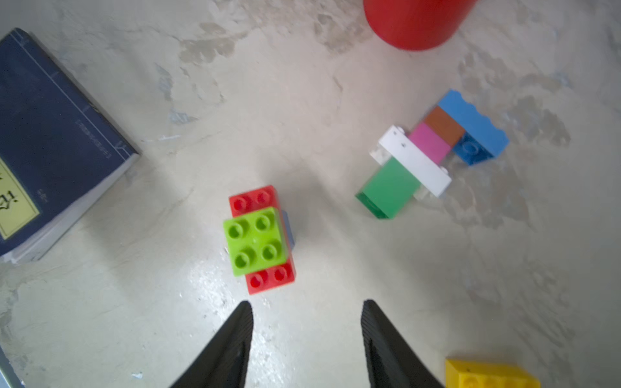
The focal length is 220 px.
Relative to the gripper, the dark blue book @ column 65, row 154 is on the left.
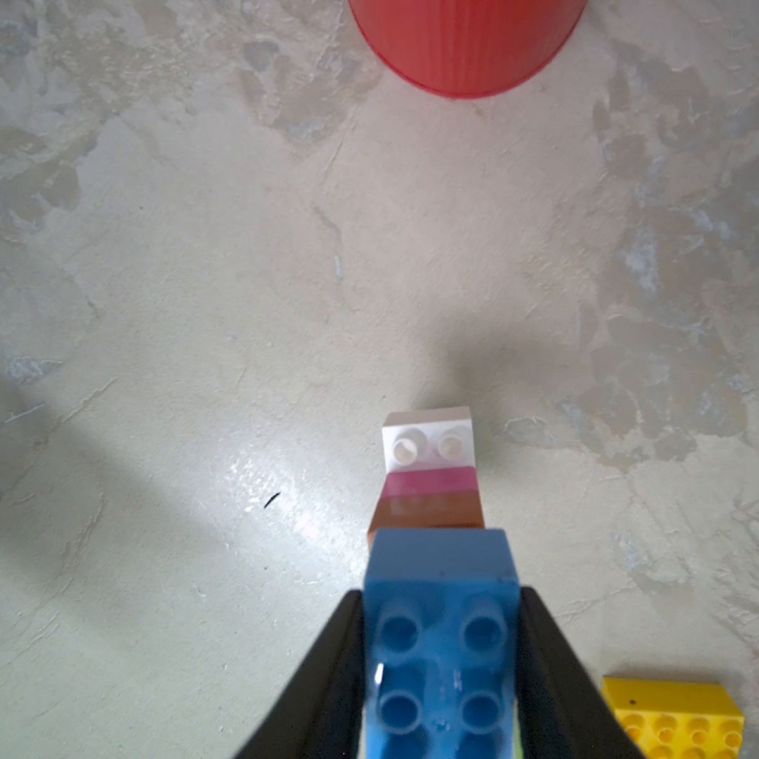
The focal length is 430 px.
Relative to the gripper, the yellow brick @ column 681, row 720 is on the right.
